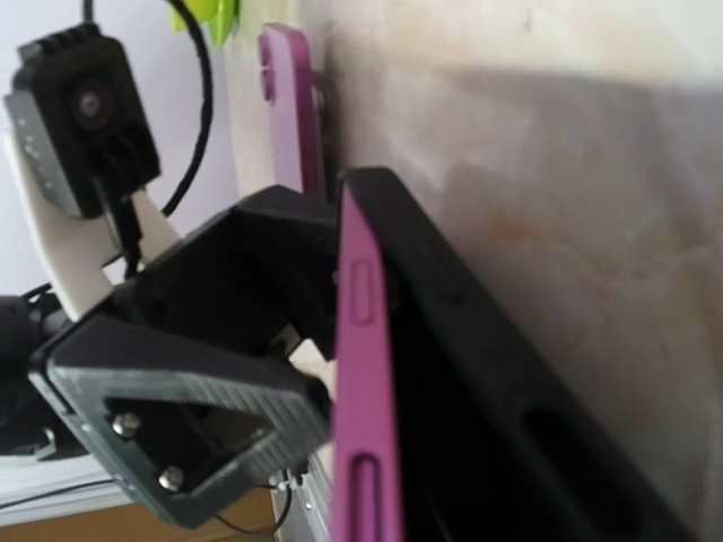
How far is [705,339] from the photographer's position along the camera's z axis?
0.271 ft

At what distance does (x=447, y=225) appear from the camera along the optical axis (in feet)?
0.541

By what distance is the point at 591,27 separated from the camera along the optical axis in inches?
3.71

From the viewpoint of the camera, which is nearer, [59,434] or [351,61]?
[351,61]

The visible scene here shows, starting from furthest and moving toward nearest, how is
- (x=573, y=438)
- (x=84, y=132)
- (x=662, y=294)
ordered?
(x=84, y=132) → (x=662, y=294) → (x=573, y=438)

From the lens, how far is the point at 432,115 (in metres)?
0.162

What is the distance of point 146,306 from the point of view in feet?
0.568

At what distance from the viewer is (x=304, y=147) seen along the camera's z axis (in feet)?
0.794

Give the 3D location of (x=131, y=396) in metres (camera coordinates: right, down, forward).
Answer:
(-0.056, 0.032, 0.138)

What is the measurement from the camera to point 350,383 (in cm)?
7.2

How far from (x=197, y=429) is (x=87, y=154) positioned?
0.086 meters

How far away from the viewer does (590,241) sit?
0.350 feet

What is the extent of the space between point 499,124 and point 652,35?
0.050 metres

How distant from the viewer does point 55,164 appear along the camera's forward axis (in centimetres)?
15.0

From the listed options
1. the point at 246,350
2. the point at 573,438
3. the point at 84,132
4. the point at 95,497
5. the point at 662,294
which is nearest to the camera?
the point at 573,438

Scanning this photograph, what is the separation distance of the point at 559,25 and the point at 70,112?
0.128m

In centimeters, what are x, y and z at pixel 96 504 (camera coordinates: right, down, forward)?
(-38.2, 34.3, 77.2)

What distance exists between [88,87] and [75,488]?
78.7cm

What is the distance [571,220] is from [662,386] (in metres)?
0.037

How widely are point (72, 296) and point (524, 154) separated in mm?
146

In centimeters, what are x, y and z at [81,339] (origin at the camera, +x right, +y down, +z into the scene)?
(-7.5, 1.9, 14.7)

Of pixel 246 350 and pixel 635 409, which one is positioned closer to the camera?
pixel 635 409

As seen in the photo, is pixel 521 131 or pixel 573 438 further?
pixel 521 131
